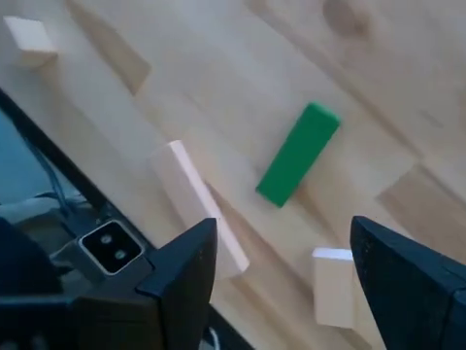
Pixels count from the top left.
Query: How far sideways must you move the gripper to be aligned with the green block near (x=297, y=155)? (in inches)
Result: right 0.7 in
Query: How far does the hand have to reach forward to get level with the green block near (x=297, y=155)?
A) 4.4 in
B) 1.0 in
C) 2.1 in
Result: A
